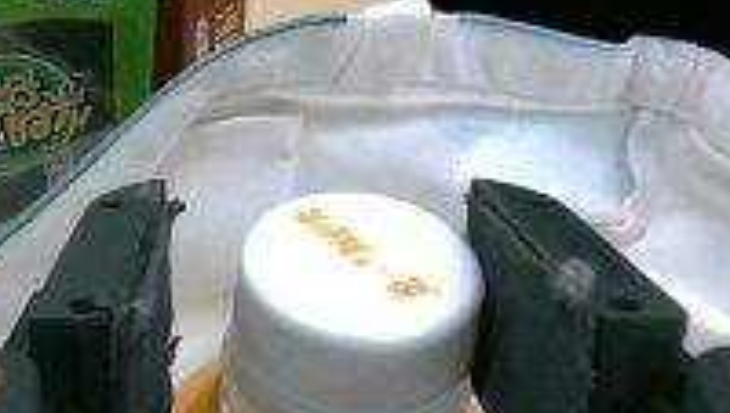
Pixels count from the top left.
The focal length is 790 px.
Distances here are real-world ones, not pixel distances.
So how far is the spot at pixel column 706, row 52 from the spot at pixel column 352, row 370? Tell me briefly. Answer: It comes to 243 mm.
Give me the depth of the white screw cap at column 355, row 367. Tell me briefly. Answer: Close to 76 mm.
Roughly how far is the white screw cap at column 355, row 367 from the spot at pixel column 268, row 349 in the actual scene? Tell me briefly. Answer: About 9 mm, straight-line.
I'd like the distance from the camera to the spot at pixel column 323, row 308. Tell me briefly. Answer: Somewhere near 77 mm.
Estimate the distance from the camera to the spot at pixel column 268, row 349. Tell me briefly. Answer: Maybe 78 mm.
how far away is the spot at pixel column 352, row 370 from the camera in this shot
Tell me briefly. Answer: Estimated at 77 mm.
